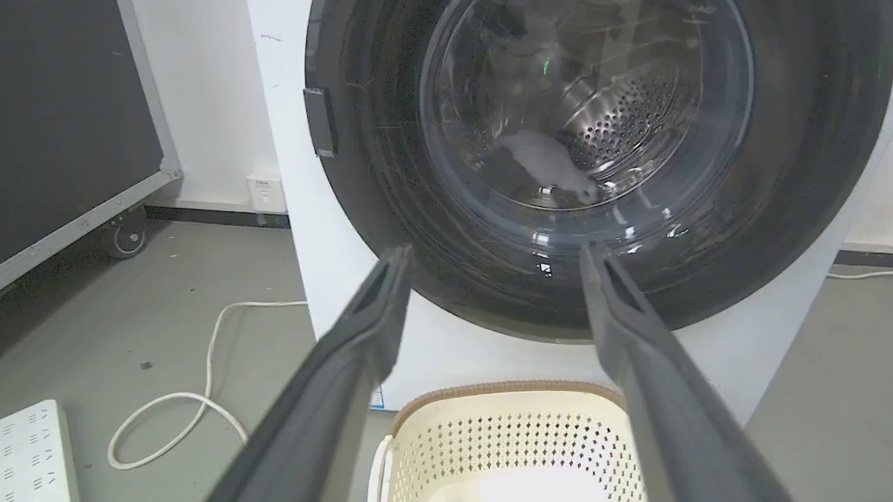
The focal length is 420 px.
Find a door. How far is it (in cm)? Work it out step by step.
Position in the image: (815, 101)
Endpoints: (330, 136), (877, 136)
Size in the image = 877 - 330 = 547 px
Real size ≈ 47.0 cm
Distance = focal length * real size / size in the image = 420 * 47.0 / 547 = 36.1 cm
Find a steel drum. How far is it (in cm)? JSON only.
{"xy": [625, 118], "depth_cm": 43.7}
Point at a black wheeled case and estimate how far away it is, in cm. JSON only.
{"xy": [40, 101], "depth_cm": 71.1}
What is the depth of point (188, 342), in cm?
76.8
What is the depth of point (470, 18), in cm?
37.9
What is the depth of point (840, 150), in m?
0.344
